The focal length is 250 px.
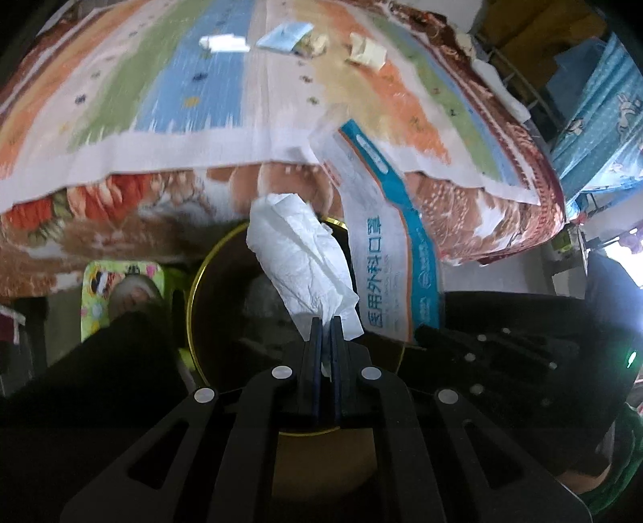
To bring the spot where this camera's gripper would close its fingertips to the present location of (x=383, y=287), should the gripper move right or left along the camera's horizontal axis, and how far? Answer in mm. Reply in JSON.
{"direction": "right", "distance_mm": 46}

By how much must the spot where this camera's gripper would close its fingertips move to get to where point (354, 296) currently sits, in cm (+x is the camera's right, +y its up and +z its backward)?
(1.8, 1.7, -1.8)

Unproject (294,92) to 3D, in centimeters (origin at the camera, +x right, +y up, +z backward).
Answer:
(-3.8, 21.5, -24.9)

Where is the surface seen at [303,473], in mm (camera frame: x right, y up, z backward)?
(-25, -236, -207)

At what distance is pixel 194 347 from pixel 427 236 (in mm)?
218

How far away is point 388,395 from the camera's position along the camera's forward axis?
6.4cm

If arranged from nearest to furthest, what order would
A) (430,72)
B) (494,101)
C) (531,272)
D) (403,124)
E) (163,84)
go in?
1. (163,84)
2. (403,124)
3. (430,72)
4. (494,101)
5. (531,272)

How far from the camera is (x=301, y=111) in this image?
241 millimetres

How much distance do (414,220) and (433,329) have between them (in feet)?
0.259

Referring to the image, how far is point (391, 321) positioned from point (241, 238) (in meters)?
0.174

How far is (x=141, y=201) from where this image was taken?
0.607 feet

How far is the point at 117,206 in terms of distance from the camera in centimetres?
17.5

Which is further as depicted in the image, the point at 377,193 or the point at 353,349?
the point at 377,193

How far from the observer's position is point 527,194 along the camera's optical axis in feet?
1.460

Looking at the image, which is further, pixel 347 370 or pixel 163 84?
pixel 163 84

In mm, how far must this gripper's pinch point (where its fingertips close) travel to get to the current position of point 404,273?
81

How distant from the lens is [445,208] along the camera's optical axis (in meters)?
0.332

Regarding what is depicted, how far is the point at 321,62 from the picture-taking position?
30.3cm

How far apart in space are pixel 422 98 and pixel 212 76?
15.26 inches

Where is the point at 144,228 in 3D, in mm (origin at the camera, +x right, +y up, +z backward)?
(-197, 41, -213)

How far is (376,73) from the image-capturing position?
0.355 meters

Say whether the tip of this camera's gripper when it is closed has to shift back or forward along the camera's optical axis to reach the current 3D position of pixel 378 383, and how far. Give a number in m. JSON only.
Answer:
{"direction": "back", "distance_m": 0.061}

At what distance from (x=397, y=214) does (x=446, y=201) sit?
21.2cm

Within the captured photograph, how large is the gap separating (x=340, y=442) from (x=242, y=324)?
0.783ft

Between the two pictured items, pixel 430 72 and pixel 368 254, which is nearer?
pixel 368 254

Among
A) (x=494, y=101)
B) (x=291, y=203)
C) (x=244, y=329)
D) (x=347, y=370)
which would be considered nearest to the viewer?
(x=347, y=370)

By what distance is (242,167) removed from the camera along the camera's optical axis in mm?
211
